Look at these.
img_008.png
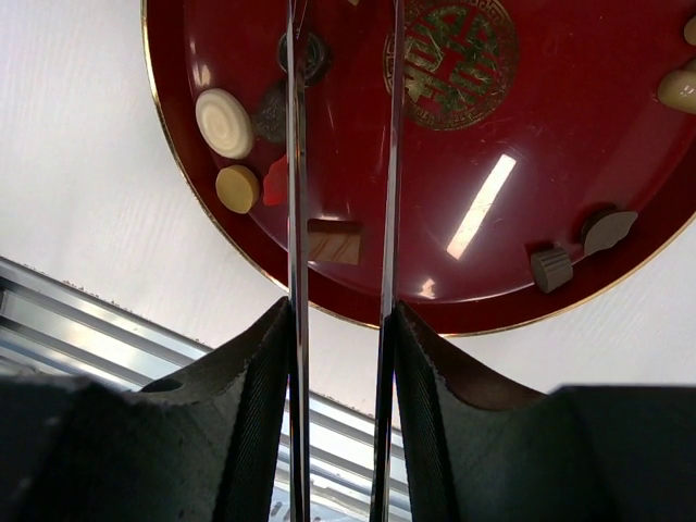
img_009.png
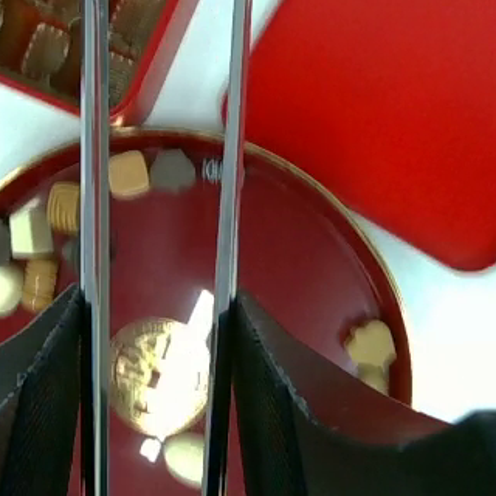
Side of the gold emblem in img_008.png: right.
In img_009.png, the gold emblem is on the left.
